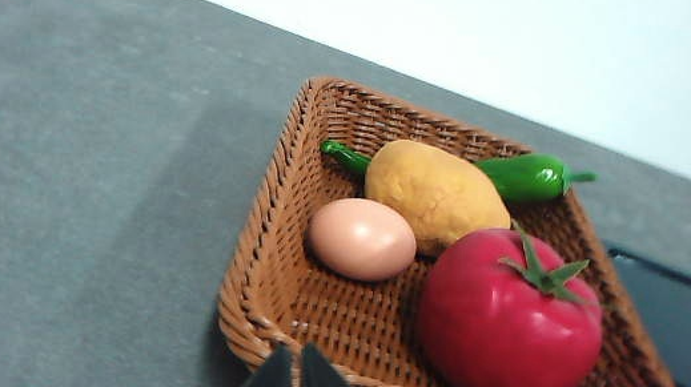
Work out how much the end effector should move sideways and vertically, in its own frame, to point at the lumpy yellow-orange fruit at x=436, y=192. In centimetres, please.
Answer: 7.8 centimetres to the right / 3.6 centimetres down
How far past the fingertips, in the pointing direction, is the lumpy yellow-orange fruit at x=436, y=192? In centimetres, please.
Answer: 22.1 centimetres
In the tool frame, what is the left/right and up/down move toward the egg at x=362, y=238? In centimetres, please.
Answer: 3.3 centimetres to the right / 4.9 centimetres down
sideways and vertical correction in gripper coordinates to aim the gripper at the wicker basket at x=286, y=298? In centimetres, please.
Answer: 0.6 centimetres to the left / 6.9 centimetres down
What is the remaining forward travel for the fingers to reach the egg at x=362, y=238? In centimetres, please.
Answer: 18.4 centimetres
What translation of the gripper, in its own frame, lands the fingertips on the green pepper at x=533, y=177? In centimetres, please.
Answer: 15.3 centimetres to the right / 4.3 centimetres down / 27.3 centimetres forward
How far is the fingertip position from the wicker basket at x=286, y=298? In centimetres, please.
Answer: 17.2 centimetres
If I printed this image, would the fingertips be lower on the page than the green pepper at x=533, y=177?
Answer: yes
